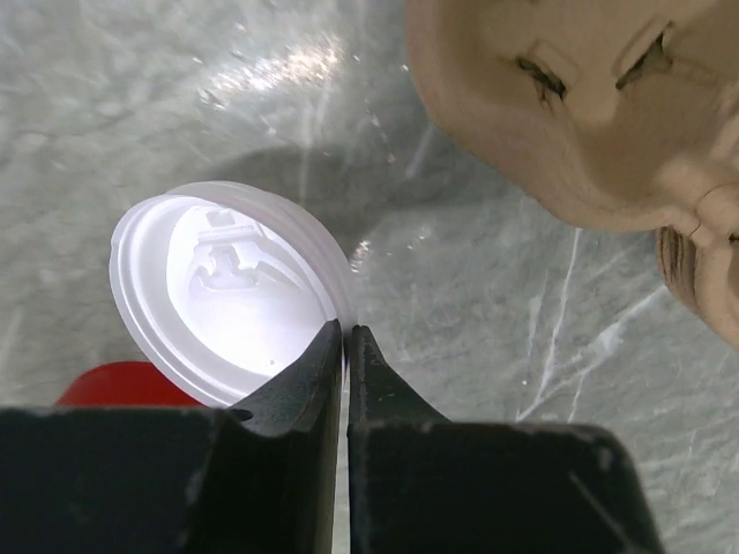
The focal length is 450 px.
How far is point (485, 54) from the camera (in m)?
0.14
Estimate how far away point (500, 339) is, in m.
0.23
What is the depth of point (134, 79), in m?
0.18
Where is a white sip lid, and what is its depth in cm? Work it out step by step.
Location: (229, 277)
Edges: (132, 337), (316, 222)
Apparent size = √((316 - 132)² + (337 - 222)²) = 217 px
Actual size ≈ 8.3 cm
Depth = focal length × actual size / apparent size = 450 × 8.3 / 217 = 17.2 cm
